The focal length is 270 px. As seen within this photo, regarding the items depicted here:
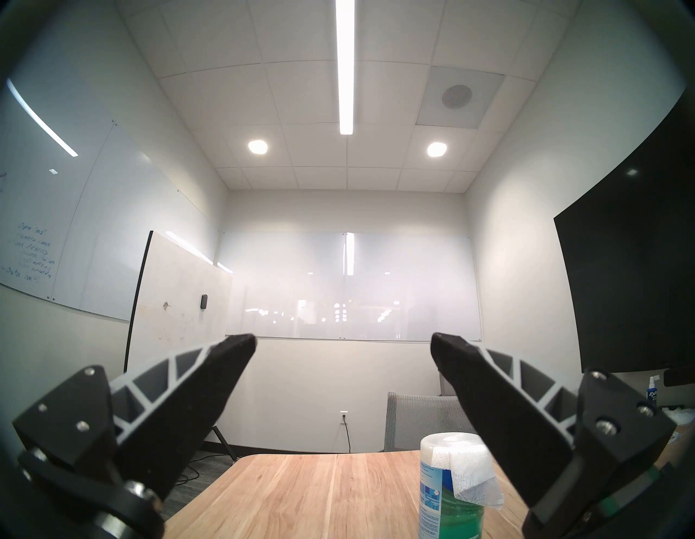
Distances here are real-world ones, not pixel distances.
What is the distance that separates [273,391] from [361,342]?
1.019 meters

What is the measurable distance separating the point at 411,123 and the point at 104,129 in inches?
93.03

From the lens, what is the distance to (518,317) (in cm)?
208.3

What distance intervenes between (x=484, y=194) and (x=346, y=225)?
156.1 cm

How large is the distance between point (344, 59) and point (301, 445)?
326.5 centimetres

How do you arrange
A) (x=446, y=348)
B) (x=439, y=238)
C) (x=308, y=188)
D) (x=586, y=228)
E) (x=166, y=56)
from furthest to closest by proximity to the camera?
(x=308, y=188) > (x=439, y=238) > (x=166, y=56) > (x=586, y=228) > (x=446, y=348)

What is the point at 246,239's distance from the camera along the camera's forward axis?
312.7 centimetres

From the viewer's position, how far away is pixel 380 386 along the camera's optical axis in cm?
257.8

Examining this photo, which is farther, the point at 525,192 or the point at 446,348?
the point at 525,192

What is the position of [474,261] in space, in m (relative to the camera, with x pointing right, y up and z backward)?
(1.470, 0.076, -2.923)

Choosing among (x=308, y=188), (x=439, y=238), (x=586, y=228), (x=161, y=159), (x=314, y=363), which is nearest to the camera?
(x=586, y=228)

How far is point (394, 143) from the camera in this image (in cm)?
251.1

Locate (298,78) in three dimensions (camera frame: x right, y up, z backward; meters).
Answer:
(-0.360, 1.453, -1.878)

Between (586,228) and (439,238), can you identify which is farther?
(439,238)

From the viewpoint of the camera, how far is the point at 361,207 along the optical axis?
323.2 cm

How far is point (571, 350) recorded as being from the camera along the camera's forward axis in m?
1.466

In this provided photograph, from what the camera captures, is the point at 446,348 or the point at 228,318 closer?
the point at 446,348

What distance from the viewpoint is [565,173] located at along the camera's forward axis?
1.525m

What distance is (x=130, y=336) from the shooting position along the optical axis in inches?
55.82

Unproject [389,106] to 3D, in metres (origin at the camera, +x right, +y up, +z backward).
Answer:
(0.370, 1.357, -2.103)

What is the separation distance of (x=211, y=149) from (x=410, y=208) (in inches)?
92.44

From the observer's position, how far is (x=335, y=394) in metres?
2.567

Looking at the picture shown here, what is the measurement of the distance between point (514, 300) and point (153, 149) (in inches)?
127.84
